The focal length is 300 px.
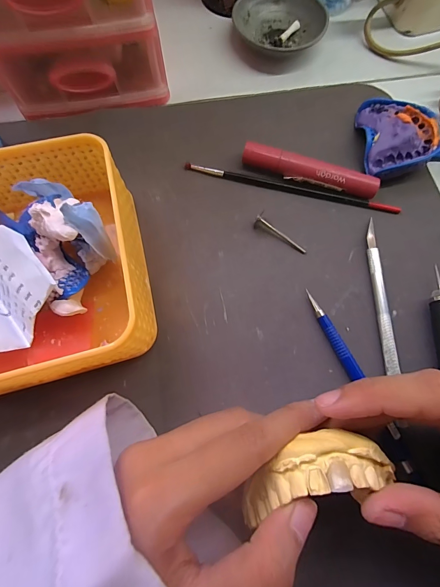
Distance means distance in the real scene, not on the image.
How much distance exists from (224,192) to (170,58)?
0.167 metres

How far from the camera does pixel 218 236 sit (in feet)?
0.739

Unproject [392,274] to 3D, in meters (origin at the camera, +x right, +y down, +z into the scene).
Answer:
(0.126, -0.015, 0.217)

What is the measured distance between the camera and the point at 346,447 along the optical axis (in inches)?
5.16

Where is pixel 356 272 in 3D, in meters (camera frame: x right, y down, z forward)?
(0.100, -0.017, 0.217)

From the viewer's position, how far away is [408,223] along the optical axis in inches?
8.91

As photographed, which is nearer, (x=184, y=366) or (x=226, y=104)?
(x=184, y=366)

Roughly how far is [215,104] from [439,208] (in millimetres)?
210

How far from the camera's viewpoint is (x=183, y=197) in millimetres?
234

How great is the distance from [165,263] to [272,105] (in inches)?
7.03

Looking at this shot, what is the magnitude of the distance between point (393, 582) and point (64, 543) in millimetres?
174

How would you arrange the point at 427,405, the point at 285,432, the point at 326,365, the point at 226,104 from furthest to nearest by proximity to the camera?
the point at 226,104, the point at 326,365, the point at 285,432, the point at 427,405

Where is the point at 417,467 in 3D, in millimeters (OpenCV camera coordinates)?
(111, 96, 180)

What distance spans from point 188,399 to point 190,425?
0.055 metres

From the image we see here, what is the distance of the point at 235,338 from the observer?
0.680 feet

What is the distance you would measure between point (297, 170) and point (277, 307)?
0.351 feet

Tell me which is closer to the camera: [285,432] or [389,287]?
[285,432]

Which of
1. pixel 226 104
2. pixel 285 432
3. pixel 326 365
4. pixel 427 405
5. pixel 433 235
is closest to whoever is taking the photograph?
pixel 427 405

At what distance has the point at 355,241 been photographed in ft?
0.726

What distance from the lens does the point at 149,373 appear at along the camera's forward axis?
0.672 feet

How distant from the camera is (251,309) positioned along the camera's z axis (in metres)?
0.211

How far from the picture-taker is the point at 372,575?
0.184 metres

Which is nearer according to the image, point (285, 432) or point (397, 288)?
point (285, 432)
